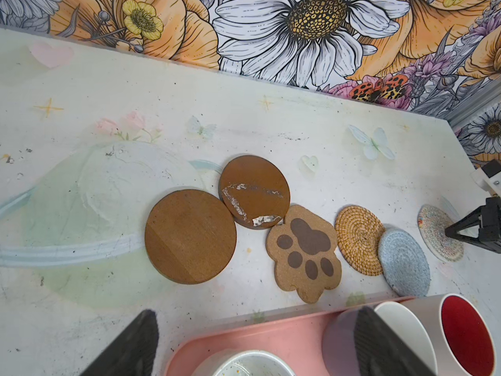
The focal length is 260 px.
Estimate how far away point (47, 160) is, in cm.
30.4
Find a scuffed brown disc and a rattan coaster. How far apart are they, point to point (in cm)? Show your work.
Scuffed brown disc: at (191, 229), depth ≈ 31.9 cm
Rattan coaster: at (359, 227), depth ≈ 43.0 cm
Gap in the image plane ≈ 24.8 cm
Depth gap = 43.0 − 31.9 = 11.1 cm
Straight-line distance = √(gap in the image plane² + depth gap²) = √(24.8² + 11.1²) = 27.2 cm
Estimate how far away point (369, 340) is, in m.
0.09
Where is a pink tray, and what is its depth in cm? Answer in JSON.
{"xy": [289, 337], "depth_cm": 31.0}
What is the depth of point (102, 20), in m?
0.41
